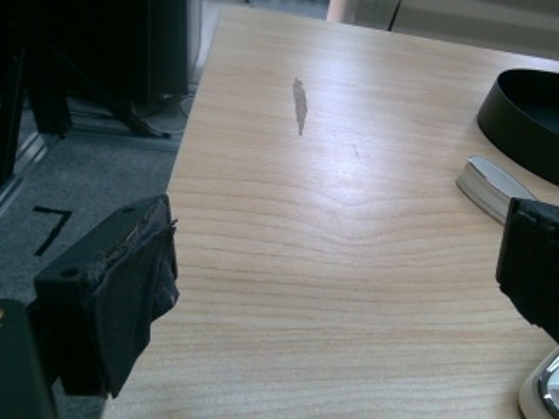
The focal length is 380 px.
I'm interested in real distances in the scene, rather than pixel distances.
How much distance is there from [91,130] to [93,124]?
3.3 centimetres

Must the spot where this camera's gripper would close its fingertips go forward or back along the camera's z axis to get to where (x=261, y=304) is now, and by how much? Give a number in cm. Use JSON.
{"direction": "forward", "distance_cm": 3.1}

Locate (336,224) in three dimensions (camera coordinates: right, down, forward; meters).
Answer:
(0.028, 0.007, 0.185)

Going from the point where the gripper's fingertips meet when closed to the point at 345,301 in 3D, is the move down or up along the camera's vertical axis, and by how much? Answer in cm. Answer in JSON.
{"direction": "down", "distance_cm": 2.9}

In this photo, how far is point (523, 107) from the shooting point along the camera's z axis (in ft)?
1.090

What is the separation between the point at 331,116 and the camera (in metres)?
0.272

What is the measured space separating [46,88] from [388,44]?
1.152m

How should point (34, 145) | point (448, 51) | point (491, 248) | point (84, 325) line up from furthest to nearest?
point (34, 145) → point (448, 51) → point (491, 248) → point (84, 325)

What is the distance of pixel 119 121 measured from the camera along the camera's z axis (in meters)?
1.389

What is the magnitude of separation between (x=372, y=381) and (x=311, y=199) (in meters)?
0.095

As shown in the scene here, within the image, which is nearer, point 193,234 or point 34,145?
point 193,234

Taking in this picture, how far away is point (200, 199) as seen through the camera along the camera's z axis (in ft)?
0.605

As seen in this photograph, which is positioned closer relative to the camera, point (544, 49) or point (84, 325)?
point (84, 325)

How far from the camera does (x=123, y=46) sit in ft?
3.970

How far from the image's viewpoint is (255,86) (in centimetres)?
29.1

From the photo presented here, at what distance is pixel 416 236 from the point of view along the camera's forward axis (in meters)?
0.186

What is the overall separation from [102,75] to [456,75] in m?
1.213

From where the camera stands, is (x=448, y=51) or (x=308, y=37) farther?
(x=448, y=51)

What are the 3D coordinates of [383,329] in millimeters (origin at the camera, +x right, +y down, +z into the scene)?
(40, 46, 143)

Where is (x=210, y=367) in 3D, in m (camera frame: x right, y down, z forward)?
(-0.022, 0.051, 0.124)

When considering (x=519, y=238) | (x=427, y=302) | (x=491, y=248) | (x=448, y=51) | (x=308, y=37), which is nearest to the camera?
(x=519, y=238)

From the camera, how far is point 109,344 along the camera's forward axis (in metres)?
0.070

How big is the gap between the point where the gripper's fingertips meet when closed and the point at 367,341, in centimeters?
5.1

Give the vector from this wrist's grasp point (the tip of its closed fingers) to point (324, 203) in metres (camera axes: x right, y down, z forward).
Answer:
(0.008, -0.011, 0.083)

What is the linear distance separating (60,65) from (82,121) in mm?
230

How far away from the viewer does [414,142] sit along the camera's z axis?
26.2 cm

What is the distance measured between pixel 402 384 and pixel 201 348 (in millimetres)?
69
